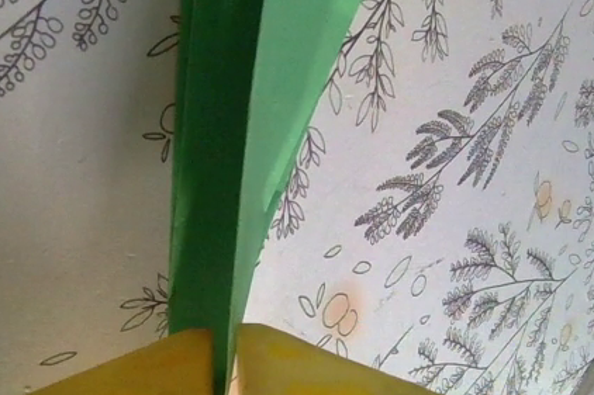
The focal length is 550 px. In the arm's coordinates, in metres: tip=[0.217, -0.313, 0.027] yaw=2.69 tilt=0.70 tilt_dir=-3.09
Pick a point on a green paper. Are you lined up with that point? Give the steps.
Green paper: at (254, 26)
Spot straight below the gripper: (188, 327)
Gap right in the picture ~ 0.006 m
Gap up in the picture ~ 0.054 m
Picture right, in the arm's axes = (cos(yaw), sin(yaw)) = (cos(2.69), sin(2.69)) = (-0.900, 0.436)
Picture up, in the arm's axes = (-sin(yaw), cos(yaw)) = (-0.436, -0.900)
Move = gap right * picture right + gap up * picture up = 0.006 * (-0.900, 0.436) + 0.054 * (-0.436, -0.900) = (-0.029, -0.046) m
Goal = tip + move = (0.217, -0.313) + (-0.029, -0.046) = (0.188, -0.359) m
Distance to move = sqrt((-0.029)**2 + (-0.046)**2) = 0.054 m
Lined up (within 0.02 m)? 0.054 >= 0.02, so no
